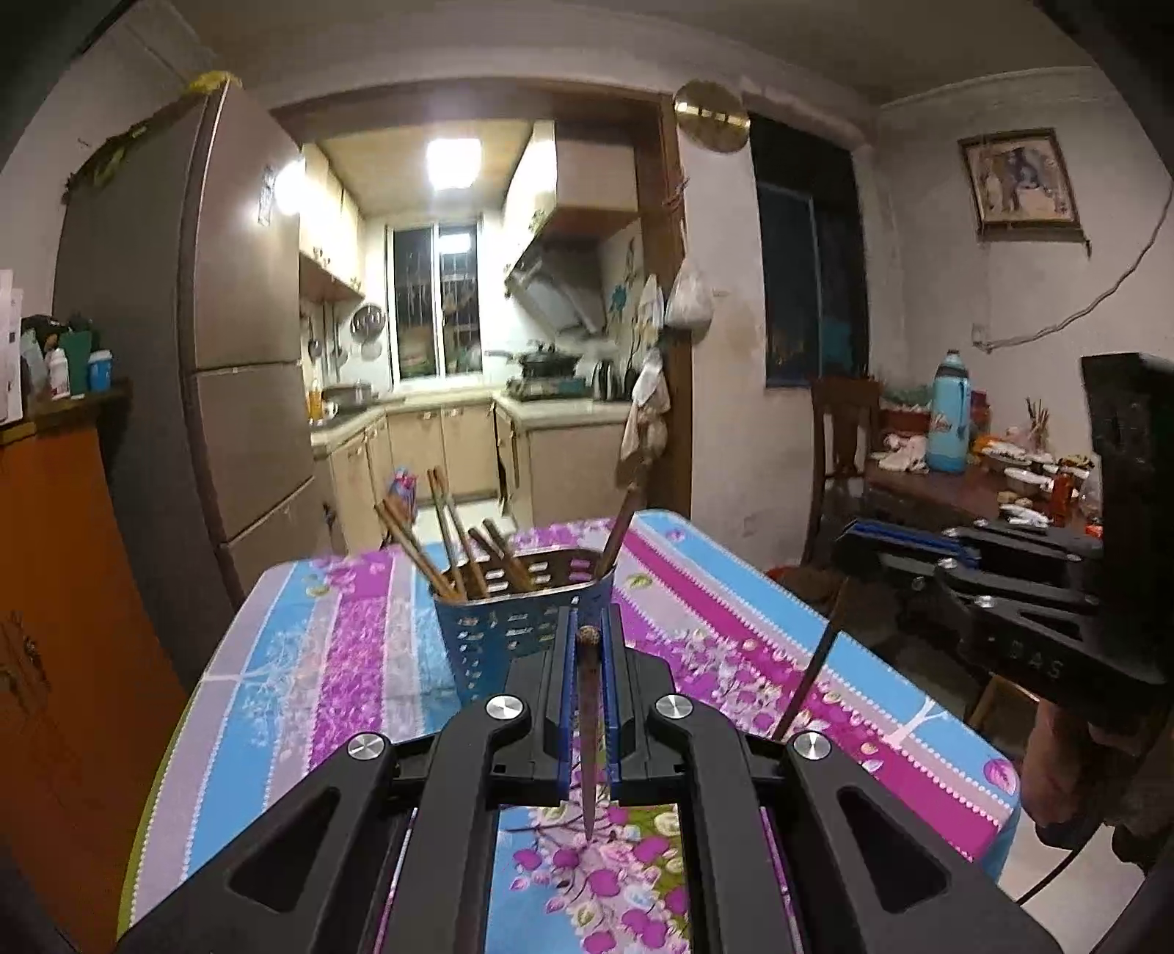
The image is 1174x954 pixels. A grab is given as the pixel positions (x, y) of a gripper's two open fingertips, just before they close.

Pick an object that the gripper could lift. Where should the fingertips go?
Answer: [[787, 635], [867, 639]]

